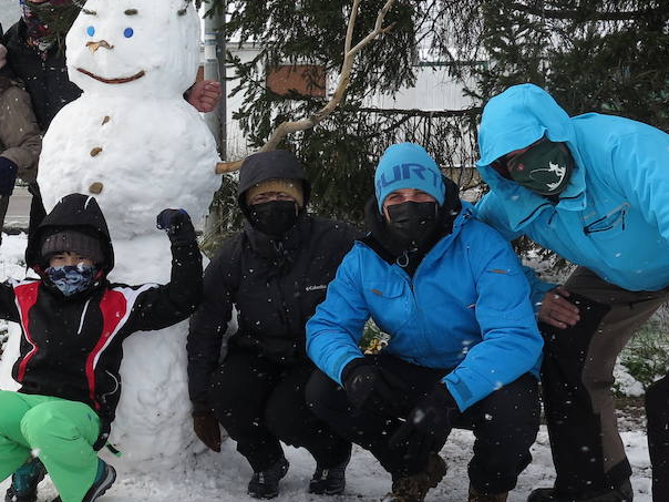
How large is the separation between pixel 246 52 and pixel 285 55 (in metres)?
1.65

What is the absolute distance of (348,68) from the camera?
3.96 metres

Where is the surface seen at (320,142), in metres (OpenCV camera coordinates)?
(-0.10, -0.71, 6.75)

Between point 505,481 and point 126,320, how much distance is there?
1.27 m

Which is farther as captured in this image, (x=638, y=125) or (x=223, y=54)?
(x=223, y=54)

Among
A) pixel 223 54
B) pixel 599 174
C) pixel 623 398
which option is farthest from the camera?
pixel 223 54

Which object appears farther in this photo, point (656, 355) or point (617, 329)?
point (656, 355)

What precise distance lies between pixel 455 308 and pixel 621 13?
341 centimetres

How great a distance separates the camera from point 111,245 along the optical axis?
3.38m

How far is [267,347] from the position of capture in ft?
11.6

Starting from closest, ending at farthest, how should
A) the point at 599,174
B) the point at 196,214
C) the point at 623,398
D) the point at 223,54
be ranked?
the point at 599,174 < the point at 196,214 < the point at 623,398 < the point at 223,54

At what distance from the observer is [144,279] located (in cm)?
352

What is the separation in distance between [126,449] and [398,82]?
4.44 metres

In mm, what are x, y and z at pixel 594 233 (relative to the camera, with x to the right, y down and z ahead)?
(769, -58, 3283)

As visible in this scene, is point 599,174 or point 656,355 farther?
point 656,355

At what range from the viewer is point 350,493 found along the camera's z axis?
12.1 feet

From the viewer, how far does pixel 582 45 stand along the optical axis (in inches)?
239

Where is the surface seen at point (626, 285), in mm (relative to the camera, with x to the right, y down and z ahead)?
(891, 101, 3409)

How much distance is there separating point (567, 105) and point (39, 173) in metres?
3.58

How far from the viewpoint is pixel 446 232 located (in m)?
3.41

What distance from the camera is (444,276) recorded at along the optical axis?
3.39 metres

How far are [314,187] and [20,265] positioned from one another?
294cm

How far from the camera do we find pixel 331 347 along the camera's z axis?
331cm
